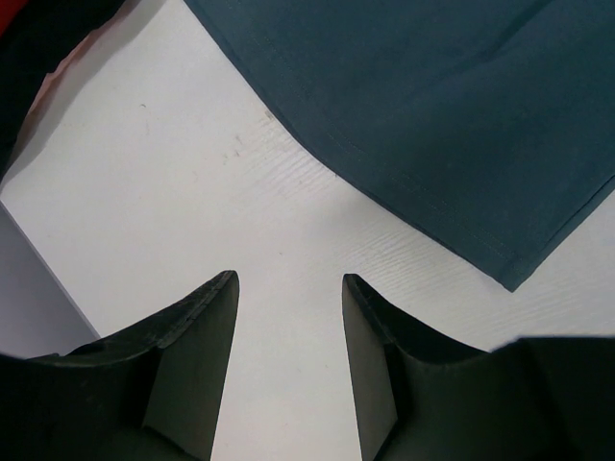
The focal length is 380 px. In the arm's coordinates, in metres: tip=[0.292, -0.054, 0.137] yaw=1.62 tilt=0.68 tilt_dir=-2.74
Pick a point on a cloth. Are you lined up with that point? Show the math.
Cloth: at (466, 112)
Spot straight below the gripper: (343, 218)
Gap right in the picture ≈ 0.073 m
Gap up in the picture ≈ 0.070 m
Picture right, in the arm's axes = (cos(yaw), sin(yaw)) = (cos(1.62), sin(1.62)) = (-0.049, 0.999)
Picture up, in the arm's axes = (-sin(yaw), cos(yaw)) = (-0.999, -0.049)
Move = gap right * picture right + gap up * picture up = 0.073 * (-0.049, 0.999) + 0.070 * (-0.999, -0.049) = (-0.074, 0.069) m
Goal = tip + move = (0.292, -0.054) + (-0.074, 0.069) = (0.218, 0.015) m
Length of the move = sqrt((-0.074)^2 + 0.069^2) = 0.101 m
Lined up (within 0.02 m)? 0.101 >= 0.02, so no
